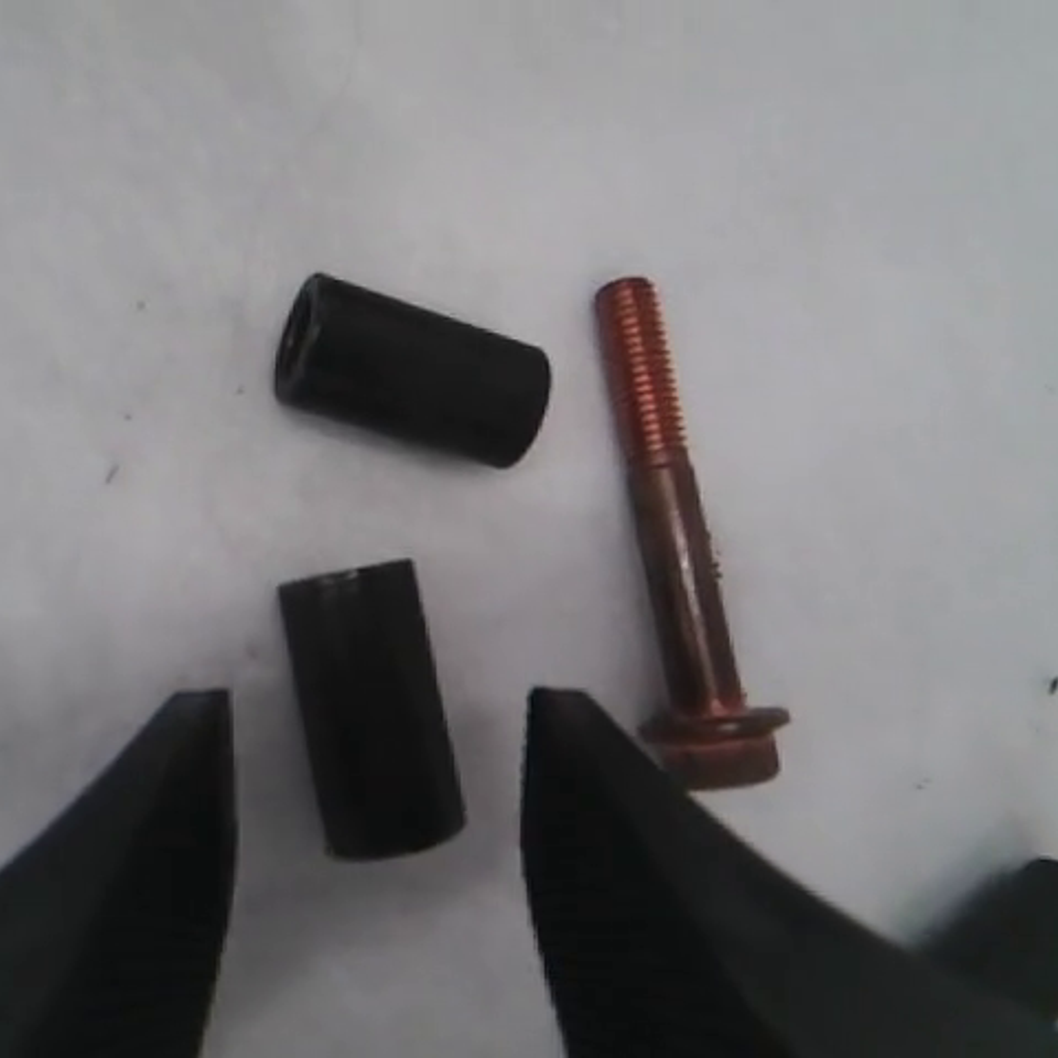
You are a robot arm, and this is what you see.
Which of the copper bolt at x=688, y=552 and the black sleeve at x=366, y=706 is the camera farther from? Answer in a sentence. Comparing the black sleeve at x=366, y=706 and the copper bolt at x=688, y=552, the more distant object is the copper bolt.
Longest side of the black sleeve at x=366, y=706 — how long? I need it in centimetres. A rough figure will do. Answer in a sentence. The longest measurement of the black sleeve at x=366, y=706 is around 3 centimetres.
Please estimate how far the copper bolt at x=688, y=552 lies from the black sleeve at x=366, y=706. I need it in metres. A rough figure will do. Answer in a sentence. The estimated distance from the black sleeve at x=366, y=706 to the copper bolt at x=688, y=552 is 0.05 metres.
